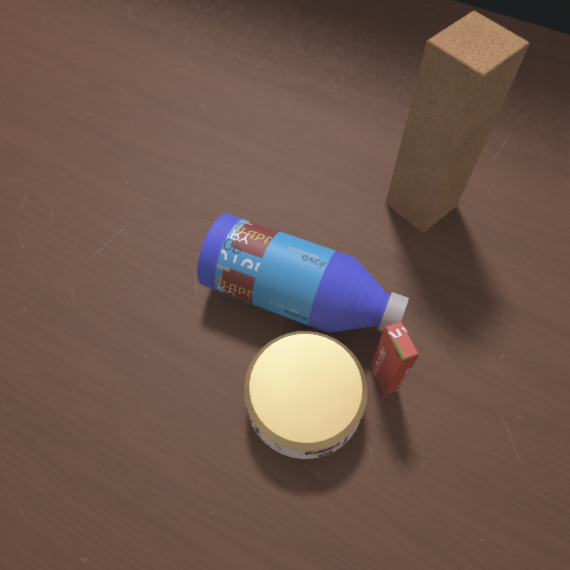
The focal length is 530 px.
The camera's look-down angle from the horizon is 60 deg.
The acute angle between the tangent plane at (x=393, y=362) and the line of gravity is 0 deg.
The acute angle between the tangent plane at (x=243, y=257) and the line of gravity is 65 deg.
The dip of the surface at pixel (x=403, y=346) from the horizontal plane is 1 deg.
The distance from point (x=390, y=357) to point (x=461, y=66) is 19 centimeters.
